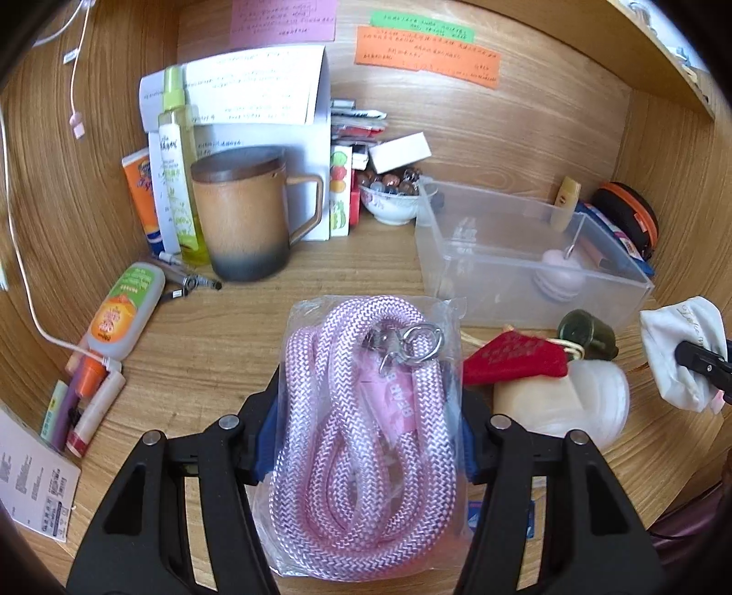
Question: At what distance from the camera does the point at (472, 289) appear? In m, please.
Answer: 0.204

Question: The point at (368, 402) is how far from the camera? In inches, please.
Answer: 3.7

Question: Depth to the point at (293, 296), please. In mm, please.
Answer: 249

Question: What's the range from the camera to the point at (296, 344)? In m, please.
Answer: 0.106

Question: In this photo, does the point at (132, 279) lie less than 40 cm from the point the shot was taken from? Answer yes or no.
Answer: yes

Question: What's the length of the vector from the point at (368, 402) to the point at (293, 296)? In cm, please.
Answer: 17.2

